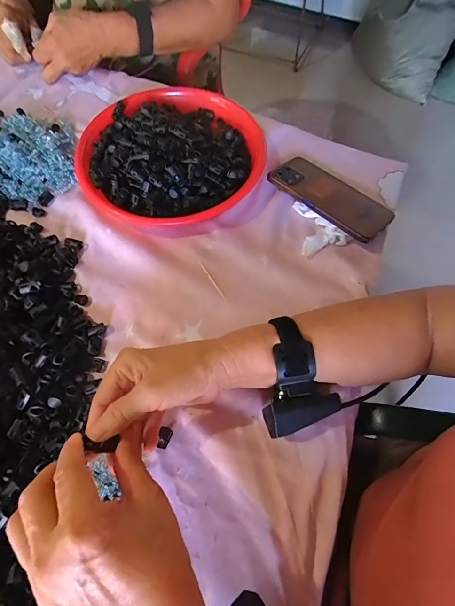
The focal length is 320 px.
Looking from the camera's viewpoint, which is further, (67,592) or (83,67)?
(83,67)

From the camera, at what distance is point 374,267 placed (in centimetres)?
39.7

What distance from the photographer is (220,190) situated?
1.364 ft

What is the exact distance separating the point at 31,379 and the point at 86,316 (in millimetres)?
84

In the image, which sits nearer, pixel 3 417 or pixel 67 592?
pixel 67 592

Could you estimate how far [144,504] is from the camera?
8.36 inches

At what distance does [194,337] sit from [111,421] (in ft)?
0.444

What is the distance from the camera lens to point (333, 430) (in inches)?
12.59

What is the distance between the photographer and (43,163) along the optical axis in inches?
17.18

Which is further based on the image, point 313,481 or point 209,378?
point 313,481

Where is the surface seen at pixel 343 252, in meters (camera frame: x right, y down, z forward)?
(0.144, -0.064, 0.395)

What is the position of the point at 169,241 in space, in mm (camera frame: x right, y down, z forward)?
(-74, -79, 405)

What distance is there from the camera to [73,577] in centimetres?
17.6

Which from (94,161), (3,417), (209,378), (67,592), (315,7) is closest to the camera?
(67,592)

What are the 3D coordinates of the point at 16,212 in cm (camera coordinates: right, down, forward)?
(-28.0, -12.0, 42.0)

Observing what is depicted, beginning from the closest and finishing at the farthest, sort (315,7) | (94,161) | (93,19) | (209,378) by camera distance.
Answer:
(209,378)
(94,161)
(93,19)
(315,7)

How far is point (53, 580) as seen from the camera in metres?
0.176

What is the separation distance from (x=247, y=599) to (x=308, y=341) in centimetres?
20.7

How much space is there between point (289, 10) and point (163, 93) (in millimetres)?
1495

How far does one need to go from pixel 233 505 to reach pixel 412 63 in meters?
1.633

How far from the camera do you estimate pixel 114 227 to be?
40.5 centimetres

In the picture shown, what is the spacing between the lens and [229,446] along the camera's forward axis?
0.309m

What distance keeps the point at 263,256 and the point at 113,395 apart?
0.232 metres
